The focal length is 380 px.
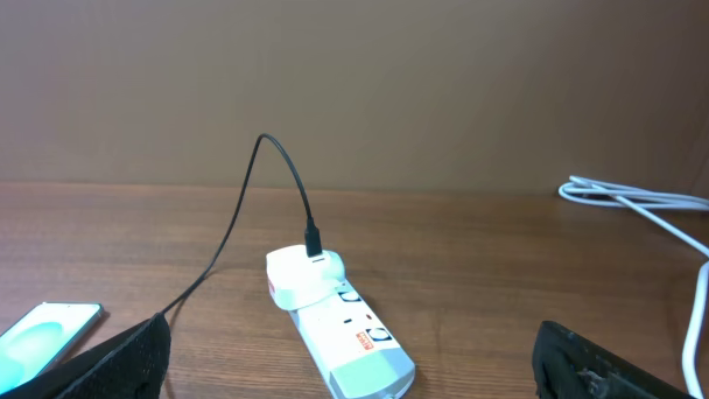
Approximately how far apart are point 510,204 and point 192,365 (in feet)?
1.636

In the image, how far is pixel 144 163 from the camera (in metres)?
0.653

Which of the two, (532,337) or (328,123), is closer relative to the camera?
(532,337)

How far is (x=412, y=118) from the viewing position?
23.56 inches

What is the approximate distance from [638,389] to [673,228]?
0.600 meters

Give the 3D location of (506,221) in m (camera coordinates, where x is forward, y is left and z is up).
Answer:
(0.551, -0.222, -0.031)

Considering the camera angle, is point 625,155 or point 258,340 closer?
point 258,340

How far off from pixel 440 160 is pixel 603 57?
27.3cm

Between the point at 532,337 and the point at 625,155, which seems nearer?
the point at 532,337

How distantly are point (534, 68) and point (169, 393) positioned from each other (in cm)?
59.8

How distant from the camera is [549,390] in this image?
3.46 inches

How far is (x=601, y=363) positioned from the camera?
0.233 ft

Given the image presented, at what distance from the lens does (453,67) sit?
0.562 meters

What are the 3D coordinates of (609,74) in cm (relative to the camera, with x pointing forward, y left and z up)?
(55.5, -37.6, 18.5)

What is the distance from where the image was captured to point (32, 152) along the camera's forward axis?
0.653m

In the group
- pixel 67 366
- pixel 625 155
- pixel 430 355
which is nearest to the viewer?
pixel 67 366

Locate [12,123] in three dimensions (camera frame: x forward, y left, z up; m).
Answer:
(0.632, 0.580, 0.130)

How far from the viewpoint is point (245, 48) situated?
563 mm

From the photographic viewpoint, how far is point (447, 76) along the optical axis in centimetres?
56.7

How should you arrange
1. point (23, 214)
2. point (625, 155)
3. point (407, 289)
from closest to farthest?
point (407, 289)
point (23, 214)
point (625, 155)

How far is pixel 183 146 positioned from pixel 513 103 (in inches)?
21.22

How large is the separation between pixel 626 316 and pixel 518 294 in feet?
0.331

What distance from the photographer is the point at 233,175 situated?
0.655m
